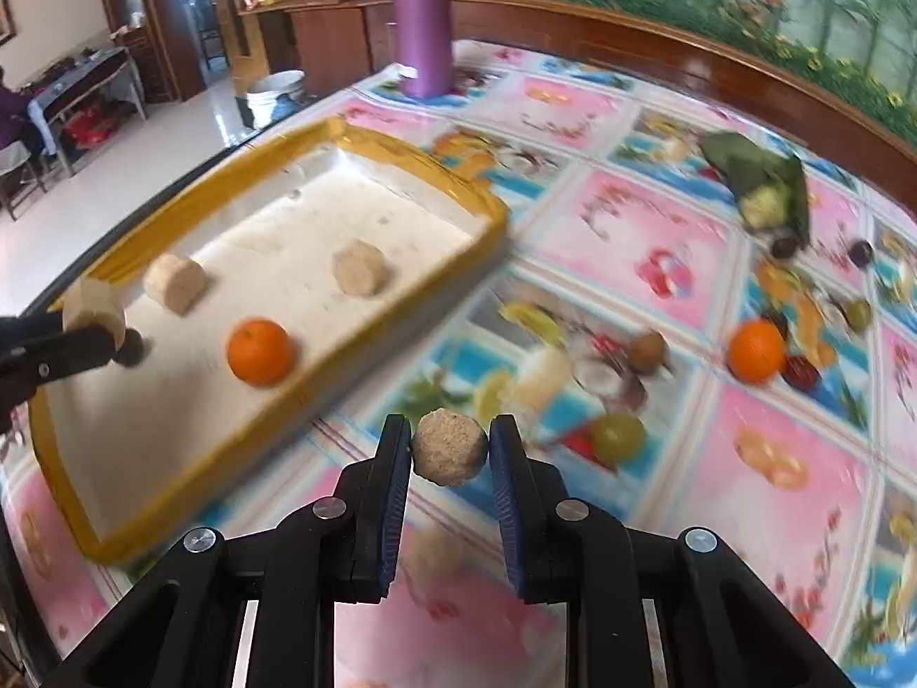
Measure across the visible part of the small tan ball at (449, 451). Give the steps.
Real size ≈ 2.2 cm
Endpoints: (446, 486), (453, 409)
Apparent size = √((453 - 446)² + (486 - 409)²) = 77 px
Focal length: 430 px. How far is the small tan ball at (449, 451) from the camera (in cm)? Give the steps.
Depth = focal length · real size / apparent size = 430 · 2.2 / 77 = 12.3 cm
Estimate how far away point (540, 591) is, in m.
0.066
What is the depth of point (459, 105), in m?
0.423
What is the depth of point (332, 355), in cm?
17.7
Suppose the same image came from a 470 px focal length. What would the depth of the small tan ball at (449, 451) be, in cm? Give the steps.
Depth = focal length · real size / apparent size = 470 · 2.2 / 77 = 13.4 cm
